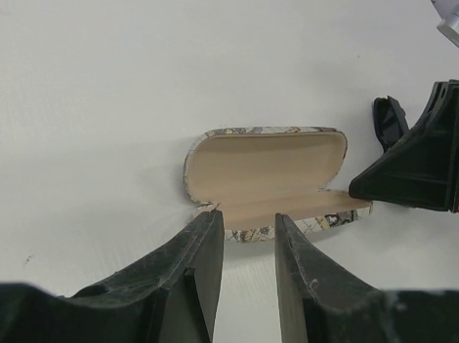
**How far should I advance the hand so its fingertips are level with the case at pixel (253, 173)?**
Roughly 11.9 cm.

